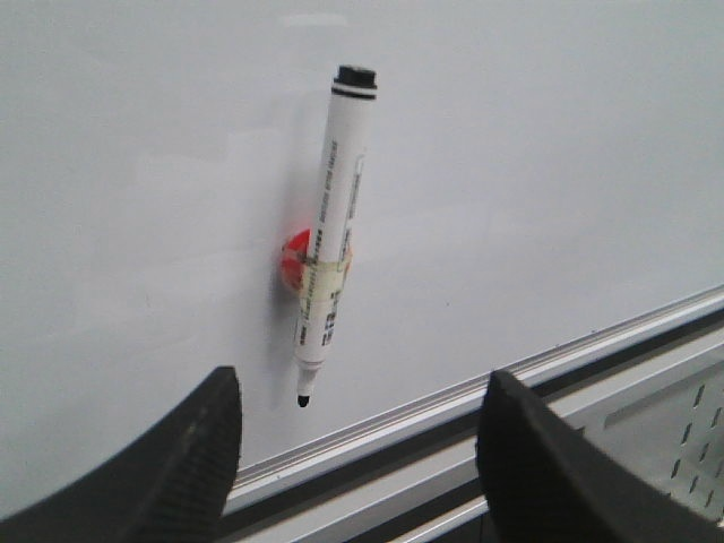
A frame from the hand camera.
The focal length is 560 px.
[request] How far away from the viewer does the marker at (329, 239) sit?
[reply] 20.1 cm
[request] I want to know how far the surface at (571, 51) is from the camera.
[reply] 25.0 cm
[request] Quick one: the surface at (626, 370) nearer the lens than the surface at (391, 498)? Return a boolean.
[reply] False
